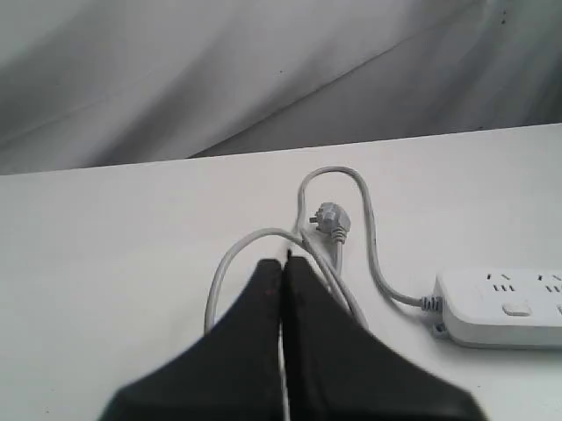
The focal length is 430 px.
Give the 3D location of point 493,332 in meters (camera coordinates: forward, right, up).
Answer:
(0.327, 0.160, -0.106)

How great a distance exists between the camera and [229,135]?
1023 millimetres

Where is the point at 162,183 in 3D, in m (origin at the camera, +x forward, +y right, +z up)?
(0.631, -0.170, 0.011)

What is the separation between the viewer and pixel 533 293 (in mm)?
350

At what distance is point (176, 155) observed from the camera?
102.1 cm

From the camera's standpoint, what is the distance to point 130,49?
870mm

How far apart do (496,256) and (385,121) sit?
0.712 m

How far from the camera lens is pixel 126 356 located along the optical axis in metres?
0.350

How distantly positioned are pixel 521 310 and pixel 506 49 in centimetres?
92.6

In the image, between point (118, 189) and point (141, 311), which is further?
point (118, 189)

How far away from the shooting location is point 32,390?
327mm

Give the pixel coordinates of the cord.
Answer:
(252, 236)

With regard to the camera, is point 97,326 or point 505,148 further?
point 505,148

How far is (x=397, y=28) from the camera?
972 millimetres

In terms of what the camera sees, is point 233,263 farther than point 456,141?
No

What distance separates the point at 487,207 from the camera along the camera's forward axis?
532 mm

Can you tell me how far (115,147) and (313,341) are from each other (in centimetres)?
98.5

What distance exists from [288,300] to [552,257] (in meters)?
0.436
